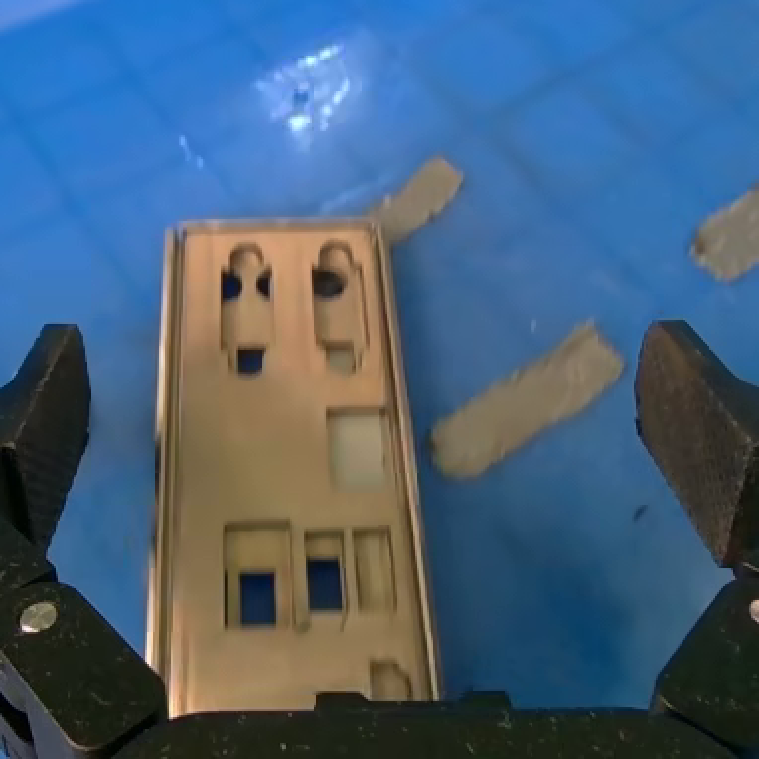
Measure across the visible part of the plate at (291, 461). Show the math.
True span ~ 4.5 cm
Opposite edges: (158, 469), (414, 456)
Span in pixels = sqrt((414 - 158)**2 + (469 - 456)**2) = 256 px
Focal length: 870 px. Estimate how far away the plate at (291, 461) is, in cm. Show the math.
Distance from the camera = focal length * true span / span in pixels = 870 * 4.5 / 256 = 15.3 cm
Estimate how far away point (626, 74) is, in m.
0.221
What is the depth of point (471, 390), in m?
0.169
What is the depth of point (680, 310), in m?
0.181
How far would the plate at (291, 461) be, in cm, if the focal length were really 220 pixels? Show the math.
Distance from the camera = focal length * true span / span in pixels = 220 * 4.5 / 256 = 3.9 cm
